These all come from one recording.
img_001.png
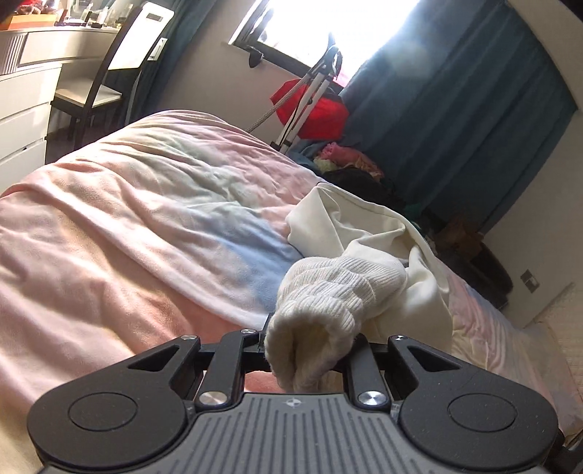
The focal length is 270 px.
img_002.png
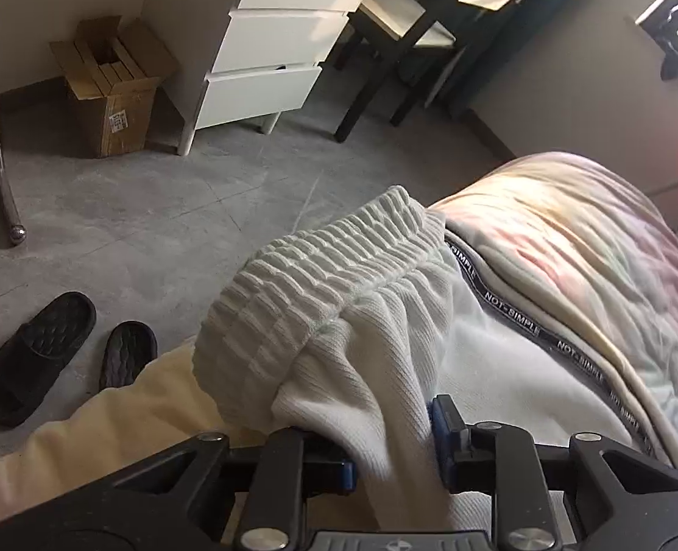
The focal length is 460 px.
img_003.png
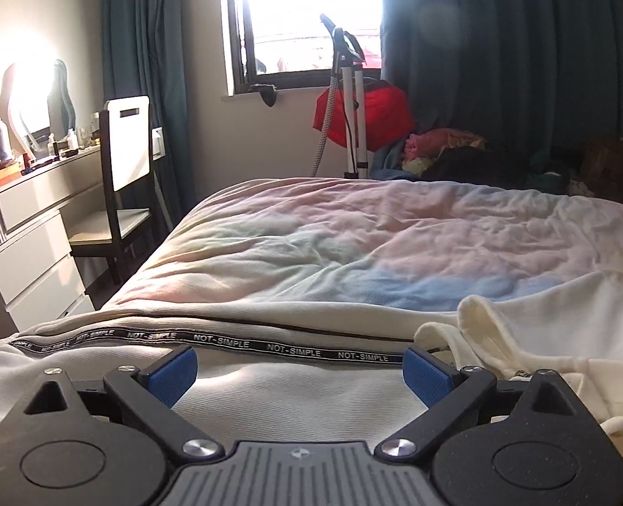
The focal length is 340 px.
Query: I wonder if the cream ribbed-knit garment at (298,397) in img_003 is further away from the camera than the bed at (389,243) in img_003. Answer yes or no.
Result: No
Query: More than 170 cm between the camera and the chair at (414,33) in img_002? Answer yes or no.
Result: No
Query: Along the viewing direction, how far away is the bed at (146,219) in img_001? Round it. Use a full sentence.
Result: The camera is separated from the bed at (146,219) in img_001 by 29 cm.
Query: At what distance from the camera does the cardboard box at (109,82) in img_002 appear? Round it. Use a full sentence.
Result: The cardboard box at (109,82) in img_002 sits 87 cm from the camera.
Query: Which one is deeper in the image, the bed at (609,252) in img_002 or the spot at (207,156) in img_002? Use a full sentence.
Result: Out of the spot at (207,156) in img_002 and the bed at (609,252) in img_002, the one further from the camera is the spot at (207,156) in img_002.
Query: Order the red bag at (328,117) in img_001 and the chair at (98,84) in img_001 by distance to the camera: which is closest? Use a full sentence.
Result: The nearer to the camera, of the red bag at (328,117) in img_001 and the chair at (98,84) in img_001, is the chair.
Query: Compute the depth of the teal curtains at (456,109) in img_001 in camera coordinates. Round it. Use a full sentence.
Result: The teal curtains at (456,109) in img_001 sits 136 cm from the camera.
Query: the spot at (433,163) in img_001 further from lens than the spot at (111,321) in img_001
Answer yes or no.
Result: Yes
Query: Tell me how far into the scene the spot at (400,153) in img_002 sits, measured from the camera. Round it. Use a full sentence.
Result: The spot at (400,153) in img_002 appears at a camera distance of 154 cm.
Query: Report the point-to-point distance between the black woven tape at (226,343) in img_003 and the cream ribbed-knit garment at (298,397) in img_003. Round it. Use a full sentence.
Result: The straight-line distance between the black woven tape at (226,343) in img_003 and the cream ribbed-knit garment at (298,397) in img_003 is 7 cm.
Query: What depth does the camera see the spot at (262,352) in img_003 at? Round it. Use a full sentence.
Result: In camera coordinates, the spot at (262,352) in img_003 has a depth of 24 cm.
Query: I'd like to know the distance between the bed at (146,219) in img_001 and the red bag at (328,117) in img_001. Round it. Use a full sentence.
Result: The red bag at (328,117) in img_001 lies at a distance from the bed at (146,219) in img_001 of about 121 cm.
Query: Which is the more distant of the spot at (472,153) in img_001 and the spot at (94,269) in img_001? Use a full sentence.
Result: Out of the spot at (472,153) in img_001 and the spot at (94,269) in img_001, the one further from the camera is the spot at (472,153) in img_001.
